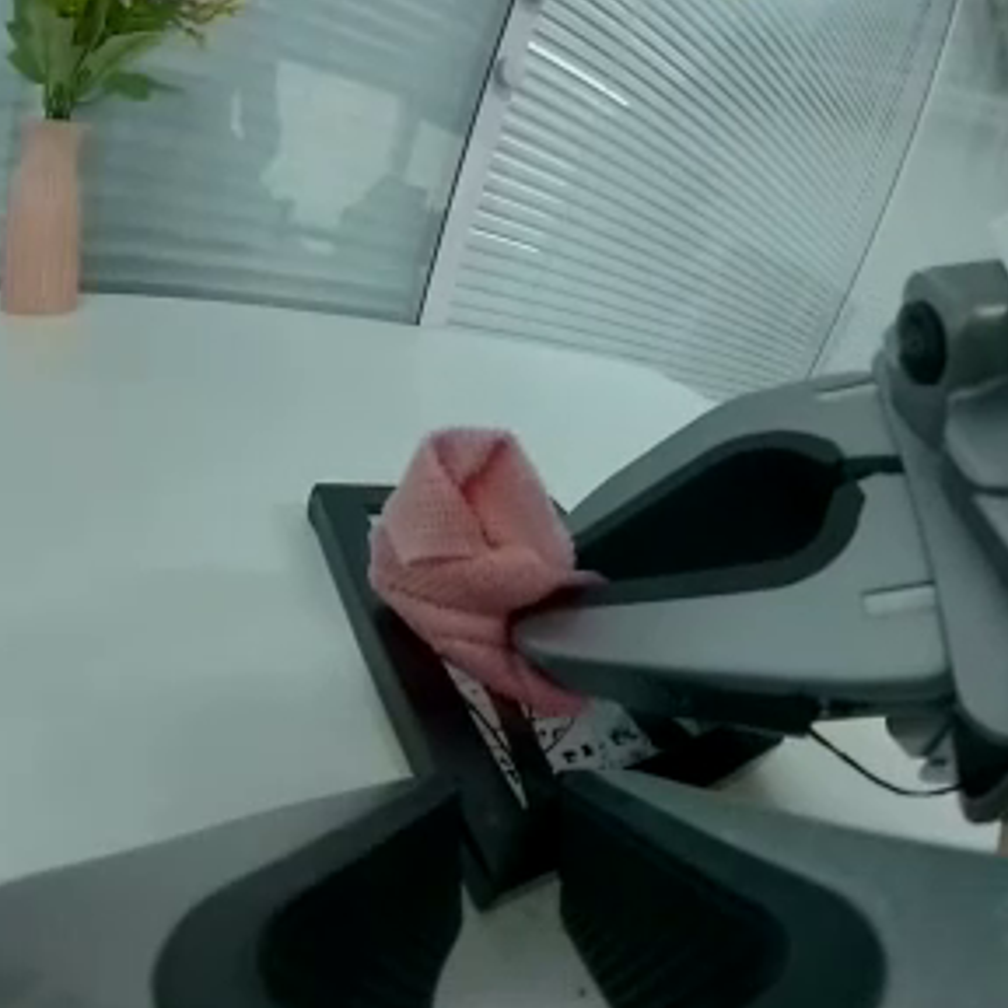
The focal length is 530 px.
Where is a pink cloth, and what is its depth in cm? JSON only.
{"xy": [470, 540], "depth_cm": 12.5}
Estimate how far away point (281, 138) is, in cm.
38.9
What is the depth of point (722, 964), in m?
0.055
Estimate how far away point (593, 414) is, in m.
0.460
